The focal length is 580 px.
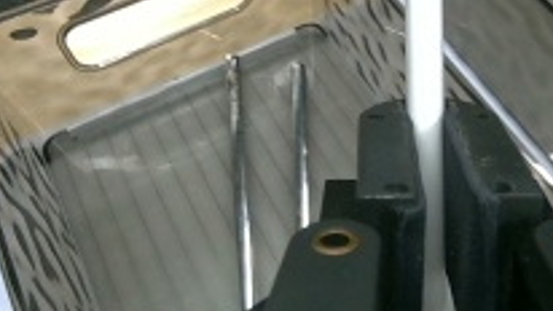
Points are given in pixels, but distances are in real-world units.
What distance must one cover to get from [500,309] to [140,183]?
0.219m

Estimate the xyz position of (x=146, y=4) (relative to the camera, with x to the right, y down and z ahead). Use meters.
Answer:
(-0.054, -0.064, 0.253)

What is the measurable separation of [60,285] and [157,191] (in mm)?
65

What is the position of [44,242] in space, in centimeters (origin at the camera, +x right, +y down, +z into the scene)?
(-8.0, 3.0, 22.3)

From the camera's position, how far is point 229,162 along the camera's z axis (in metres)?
0.275

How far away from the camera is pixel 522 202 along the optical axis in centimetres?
7.0

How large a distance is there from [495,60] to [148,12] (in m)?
0.157

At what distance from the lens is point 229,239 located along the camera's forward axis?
0.256 m

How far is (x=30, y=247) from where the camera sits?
0.206 metres

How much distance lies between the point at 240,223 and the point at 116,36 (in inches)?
3.80

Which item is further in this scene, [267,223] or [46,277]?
[267,223]

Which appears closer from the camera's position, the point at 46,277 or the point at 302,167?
the point at 46,277

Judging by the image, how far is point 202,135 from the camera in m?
0.283

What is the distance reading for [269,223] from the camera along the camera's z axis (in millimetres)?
257

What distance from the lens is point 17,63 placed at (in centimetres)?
25.2

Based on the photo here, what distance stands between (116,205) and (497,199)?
0.729 ft

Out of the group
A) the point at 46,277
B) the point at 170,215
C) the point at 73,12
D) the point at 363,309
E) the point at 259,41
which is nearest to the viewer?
the point at 363,309

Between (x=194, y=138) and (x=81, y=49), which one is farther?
(x=194, y=138)

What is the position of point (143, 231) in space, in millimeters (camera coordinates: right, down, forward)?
(-54, 32, 262)

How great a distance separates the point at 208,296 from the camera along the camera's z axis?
9.65 inches

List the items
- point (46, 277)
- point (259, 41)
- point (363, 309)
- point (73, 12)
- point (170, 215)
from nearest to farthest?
point (363, 309) < point (46, 277) < point (73, 12) < point (170, 215) < point (259, 41)

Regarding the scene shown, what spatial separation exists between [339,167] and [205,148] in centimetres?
6.3

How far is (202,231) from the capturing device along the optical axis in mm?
259
